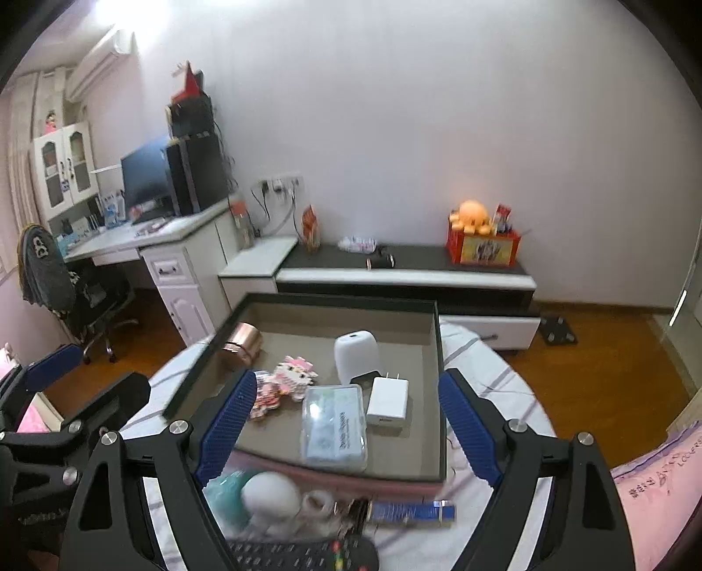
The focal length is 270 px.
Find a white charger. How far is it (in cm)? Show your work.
Pixel: (388, 400)
Opposite edges: (369, 400), (408, 404)
Size in the image = sqrt((408 - 369)^2 + (404 - 400)^2) = 39 px
Actual size: about 4.1 cm
Depth = focal length * actual size / size in the image = 270 * 4.1 / 39 = 28.4 cm
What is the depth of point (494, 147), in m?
1.011
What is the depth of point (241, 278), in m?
1.196
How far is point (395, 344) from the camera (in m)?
0.366
